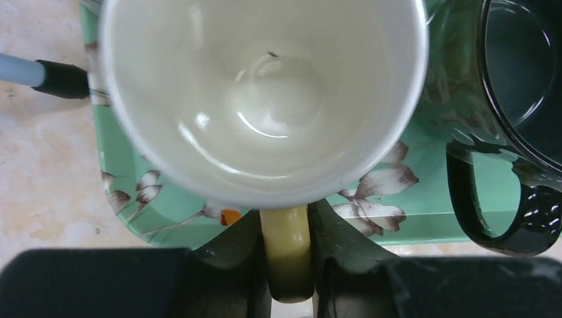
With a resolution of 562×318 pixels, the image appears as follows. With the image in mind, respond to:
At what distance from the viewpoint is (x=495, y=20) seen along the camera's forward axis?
6.22 inches

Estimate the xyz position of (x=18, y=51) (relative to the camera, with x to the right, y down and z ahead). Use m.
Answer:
(-0.160, -0.065, 0.194)

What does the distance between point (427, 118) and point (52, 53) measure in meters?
0.221

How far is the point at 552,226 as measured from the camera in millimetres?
100

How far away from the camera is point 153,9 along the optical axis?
83 mm

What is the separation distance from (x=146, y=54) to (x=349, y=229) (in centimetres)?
7.6

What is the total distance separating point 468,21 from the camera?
3.58 inches

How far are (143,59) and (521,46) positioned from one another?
7.20 inches

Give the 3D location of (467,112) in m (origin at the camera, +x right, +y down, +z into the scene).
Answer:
(0.064, -0.016, 0.104)

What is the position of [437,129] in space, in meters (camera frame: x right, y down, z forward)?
(0.080, -0.015, 0.158)

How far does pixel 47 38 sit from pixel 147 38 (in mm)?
156

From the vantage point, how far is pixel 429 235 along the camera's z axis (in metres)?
0.175

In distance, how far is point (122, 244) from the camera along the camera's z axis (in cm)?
20.6

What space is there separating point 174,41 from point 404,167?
14.2 centimetres

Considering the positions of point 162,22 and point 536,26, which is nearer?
point 162,22

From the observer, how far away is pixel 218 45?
101 millimetres

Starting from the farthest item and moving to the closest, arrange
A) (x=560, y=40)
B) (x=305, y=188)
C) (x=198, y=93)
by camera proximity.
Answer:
(x=560, y=40) > (x=198, y=93) > (x=305, y=188)

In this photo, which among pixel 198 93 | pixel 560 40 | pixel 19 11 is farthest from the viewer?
pixel 19 11

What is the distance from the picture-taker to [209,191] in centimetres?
7.8

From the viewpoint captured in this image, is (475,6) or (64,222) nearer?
(475,6)

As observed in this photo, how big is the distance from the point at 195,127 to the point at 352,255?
58 millimetres

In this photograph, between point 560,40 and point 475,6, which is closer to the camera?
point 475,6

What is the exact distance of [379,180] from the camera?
182 millimetres
